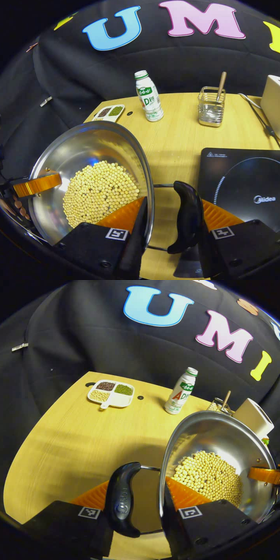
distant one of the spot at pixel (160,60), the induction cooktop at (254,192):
the spot at pixel (160,60)
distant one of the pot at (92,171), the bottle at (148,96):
the bottle
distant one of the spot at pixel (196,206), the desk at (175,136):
the desk at (175,136)
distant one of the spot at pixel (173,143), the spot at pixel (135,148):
the spot at pixel (173,143)
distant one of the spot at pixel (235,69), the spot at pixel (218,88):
the spot at pixel (235,69)
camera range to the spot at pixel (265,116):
28.3 cm
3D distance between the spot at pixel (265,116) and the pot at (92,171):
57.6 cm
